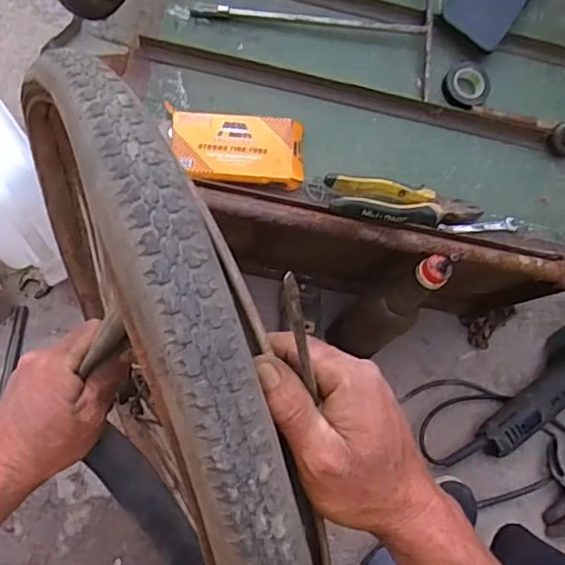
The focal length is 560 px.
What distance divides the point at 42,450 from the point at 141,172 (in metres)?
0.215

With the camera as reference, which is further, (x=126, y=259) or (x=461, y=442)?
(x=461, y=442)

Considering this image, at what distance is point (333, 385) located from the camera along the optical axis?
0.301 metres

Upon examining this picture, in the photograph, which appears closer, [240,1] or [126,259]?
[126,259]

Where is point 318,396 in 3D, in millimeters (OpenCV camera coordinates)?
(19, 62, 306)

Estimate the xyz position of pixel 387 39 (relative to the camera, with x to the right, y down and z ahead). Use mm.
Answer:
(132, -306, 708)

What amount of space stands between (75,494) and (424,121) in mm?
656

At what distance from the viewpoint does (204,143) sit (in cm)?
62.9

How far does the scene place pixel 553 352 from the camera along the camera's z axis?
930 mm

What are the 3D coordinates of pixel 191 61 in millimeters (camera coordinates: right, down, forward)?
(-110, -268, 679)

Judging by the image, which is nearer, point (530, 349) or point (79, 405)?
point (79, 405)

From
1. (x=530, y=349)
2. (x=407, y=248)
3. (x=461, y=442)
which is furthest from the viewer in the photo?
(x=530, y=349)

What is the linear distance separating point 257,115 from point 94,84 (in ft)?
1.121

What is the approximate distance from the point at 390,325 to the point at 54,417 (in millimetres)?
457

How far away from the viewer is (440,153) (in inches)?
27.35

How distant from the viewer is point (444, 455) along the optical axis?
32.83 inches

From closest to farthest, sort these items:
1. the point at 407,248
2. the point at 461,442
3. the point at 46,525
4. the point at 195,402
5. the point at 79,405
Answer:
the point at 195,402
the point at 79,405
the point at 407,248
the point at 46,525
the point at 461,442

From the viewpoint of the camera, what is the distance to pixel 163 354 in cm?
27.2

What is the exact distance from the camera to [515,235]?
2.279ft

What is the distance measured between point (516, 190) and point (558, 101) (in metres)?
0.154

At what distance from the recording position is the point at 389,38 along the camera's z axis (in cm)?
70.7

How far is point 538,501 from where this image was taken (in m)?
0.838

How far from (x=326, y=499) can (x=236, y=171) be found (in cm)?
42.4
